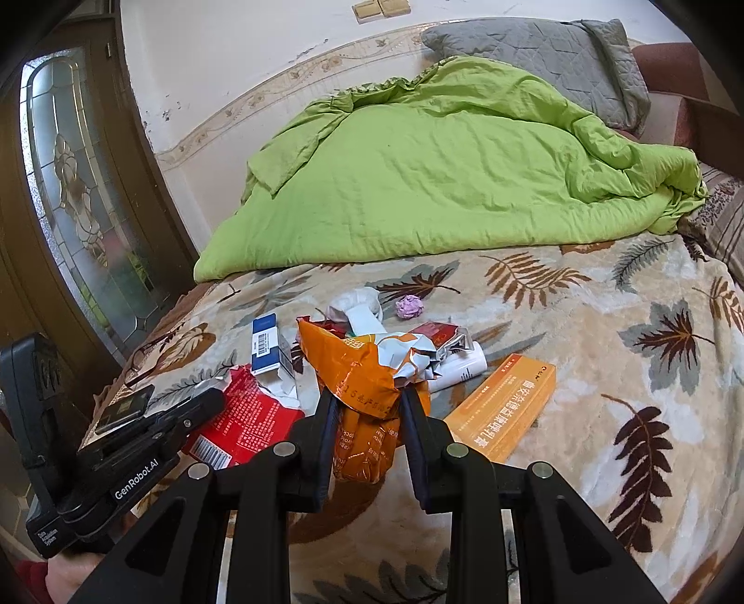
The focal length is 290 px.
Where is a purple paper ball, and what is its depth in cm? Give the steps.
Pixel: (409, 306)
Edges: (395, 310), (422, 303)
Size in pixels = √((422 − 395)² + (310 − 303)²) = 28 px
Real size ≈ 3.4 cm
Depth = focal length × real size ÷ size in pixels = 290 × 3.4 ÷ 28 = 35.2 cm
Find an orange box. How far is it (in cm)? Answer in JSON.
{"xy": [506, 409], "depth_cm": 18.0}
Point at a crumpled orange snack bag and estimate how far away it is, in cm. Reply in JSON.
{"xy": [363, 372], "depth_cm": 11.4}
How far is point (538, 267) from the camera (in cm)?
34.9
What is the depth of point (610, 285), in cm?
26.8
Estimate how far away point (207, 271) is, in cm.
65.4
